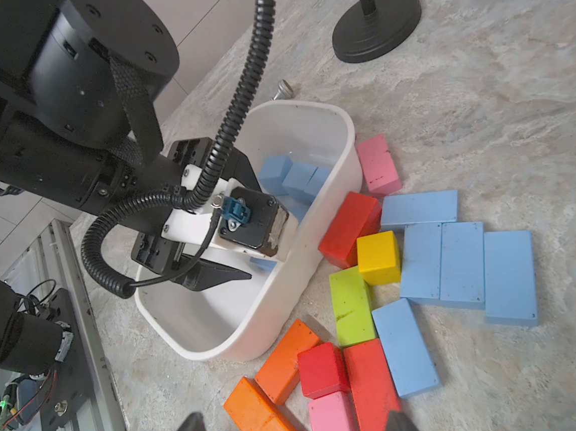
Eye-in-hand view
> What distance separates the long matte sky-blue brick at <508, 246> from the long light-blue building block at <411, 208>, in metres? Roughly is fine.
That's roughly 0.08 m.
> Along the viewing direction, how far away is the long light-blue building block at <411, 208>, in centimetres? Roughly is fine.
Looks like 29 cm.
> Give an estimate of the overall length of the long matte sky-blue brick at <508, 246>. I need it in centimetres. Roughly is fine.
About 6 cm.
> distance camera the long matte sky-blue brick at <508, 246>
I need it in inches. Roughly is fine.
I'd say 10 in.
